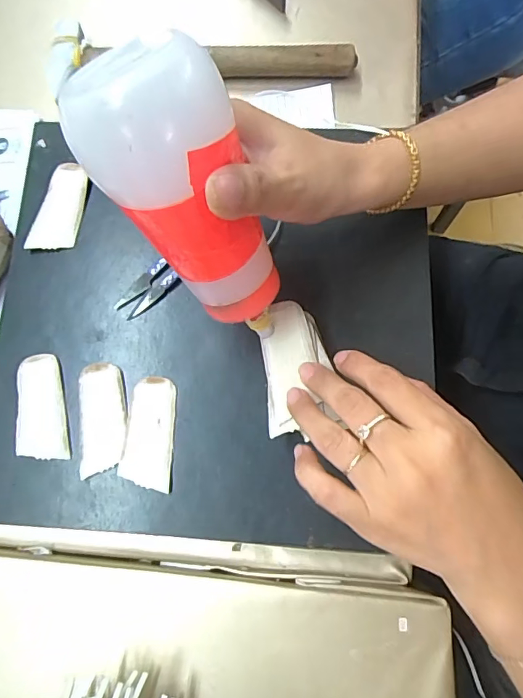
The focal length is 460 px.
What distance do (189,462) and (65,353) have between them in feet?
0.381

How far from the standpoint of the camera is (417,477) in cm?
21.3

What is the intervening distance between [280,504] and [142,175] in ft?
0.678

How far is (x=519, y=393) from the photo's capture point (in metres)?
0.353

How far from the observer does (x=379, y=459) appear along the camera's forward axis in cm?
22.4

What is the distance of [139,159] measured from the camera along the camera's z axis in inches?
7.14

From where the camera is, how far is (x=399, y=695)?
27.9cm

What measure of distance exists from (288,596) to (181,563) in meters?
0.075

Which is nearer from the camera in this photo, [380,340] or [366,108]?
[380,340]

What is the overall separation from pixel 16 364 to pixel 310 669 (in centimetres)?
27.5

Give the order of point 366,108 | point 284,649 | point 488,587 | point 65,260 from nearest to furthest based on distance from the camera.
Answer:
point 488,587
point 284,649
point 65,260
point 366,108

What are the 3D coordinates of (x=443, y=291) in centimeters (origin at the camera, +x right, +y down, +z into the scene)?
(17.8, -5.6, 45.6)

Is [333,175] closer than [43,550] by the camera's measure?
Yes

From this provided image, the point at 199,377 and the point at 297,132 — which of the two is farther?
the point at 199,377

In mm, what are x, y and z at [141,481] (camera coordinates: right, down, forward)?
(-76, 84, 294)

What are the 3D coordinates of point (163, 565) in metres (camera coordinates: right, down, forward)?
(-0.066, 0.146, 0.313)

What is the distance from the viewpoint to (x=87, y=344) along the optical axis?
1.061 ft

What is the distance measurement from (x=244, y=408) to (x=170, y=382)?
0.053m

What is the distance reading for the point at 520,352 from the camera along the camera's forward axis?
370 mm

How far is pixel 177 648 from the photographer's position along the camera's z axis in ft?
0.967

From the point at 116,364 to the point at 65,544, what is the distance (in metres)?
0.129

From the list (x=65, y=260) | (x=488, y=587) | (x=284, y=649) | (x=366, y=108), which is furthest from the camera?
(x=366, y=108)

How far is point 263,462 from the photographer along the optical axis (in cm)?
30.0
